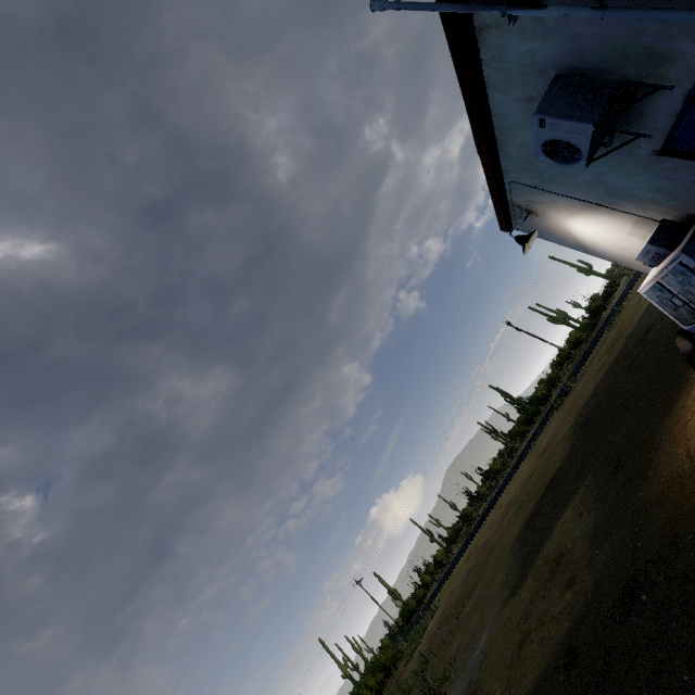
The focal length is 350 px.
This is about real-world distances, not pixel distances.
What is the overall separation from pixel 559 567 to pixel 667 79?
360 inches

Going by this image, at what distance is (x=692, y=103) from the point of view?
2.96 metres

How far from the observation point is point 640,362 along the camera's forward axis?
1171 centimetres

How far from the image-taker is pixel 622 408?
10492 mm

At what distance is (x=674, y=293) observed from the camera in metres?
4.68

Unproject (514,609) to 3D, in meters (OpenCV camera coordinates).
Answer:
(4.37, 6.87, 9.10)

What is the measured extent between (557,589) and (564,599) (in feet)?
2.43

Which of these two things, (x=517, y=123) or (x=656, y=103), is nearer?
(x=656, y=103)

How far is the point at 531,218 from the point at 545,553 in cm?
861

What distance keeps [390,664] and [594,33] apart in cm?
3484

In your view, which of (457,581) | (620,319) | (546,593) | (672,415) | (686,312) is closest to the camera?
(686,312)

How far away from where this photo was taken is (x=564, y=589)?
7.06 m

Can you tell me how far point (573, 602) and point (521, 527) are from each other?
31.0 feet

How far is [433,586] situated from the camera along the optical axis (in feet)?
140

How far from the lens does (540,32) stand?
2939mm

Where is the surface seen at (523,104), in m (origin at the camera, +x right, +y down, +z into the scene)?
(1.95, -2.68, 3.84)

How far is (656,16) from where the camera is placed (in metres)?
2.29

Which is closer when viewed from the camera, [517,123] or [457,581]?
[517,123]

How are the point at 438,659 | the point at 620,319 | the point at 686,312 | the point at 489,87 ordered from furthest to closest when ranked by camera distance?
the point at 620,319 > the point at 438,659 > the point at 686,312 > the point at 489,87

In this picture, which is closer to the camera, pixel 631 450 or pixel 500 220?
pixel 500 220

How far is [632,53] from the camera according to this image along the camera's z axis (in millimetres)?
2734

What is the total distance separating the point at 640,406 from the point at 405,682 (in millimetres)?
19416

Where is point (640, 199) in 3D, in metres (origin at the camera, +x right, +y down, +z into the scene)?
(3.72, -1.88, 4.41)
